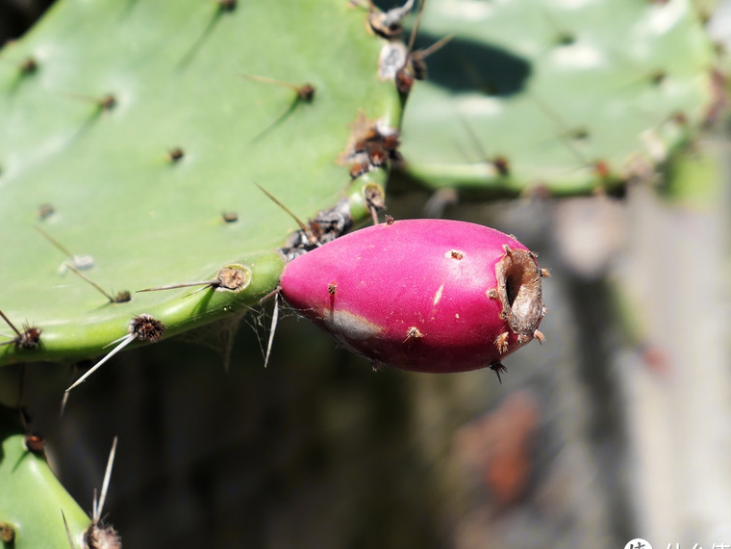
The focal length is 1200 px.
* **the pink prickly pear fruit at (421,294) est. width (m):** 0.030
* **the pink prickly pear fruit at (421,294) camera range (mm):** 237
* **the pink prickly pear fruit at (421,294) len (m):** 0.053
